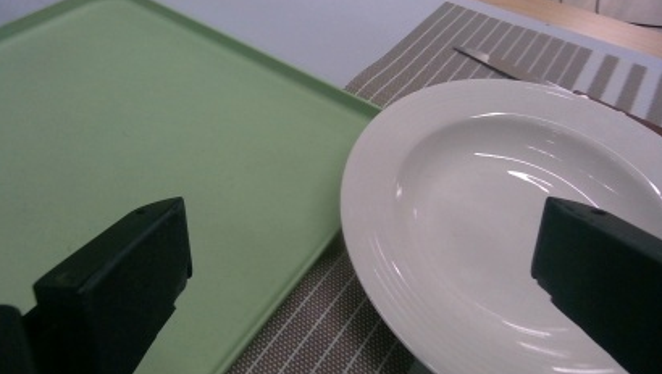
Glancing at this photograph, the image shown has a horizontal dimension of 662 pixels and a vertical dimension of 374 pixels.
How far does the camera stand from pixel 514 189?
0.229 meters

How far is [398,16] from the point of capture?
0.368 meters

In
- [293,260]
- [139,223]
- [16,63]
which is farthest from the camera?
[16,63]

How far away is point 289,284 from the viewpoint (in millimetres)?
186

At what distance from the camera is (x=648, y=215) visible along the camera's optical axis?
20.4 cm

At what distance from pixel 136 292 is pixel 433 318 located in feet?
0.436

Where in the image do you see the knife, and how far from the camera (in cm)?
(493,63), 31.9 cm

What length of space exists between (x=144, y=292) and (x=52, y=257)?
185mm

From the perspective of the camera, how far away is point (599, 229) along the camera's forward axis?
73mm

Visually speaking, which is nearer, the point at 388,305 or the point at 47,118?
the point at 388,305

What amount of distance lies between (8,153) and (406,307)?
11.41 inches

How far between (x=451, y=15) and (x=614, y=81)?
16.3 cm

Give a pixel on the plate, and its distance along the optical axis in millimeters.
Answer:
(504, 213), 219 millimeters

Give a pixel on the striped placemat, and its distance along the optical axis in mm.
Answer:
(325,326), 186 mm

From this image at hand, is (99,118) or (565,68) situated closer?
(99,118)

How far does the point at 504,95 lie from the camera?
0.245 m

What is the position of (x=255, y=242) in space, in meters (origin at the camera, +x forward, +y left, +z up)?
(0.211, 0.045, -0.034)

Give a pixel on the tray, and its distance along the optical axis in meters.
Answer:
(149, 126), 0.265 meters

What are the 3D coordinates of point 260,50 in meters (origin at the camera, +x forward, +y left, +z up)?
(0.307, 0.062, 0.120)

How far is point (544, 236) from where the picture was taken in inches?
3.45

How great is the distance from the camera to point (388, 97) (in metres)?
0.290
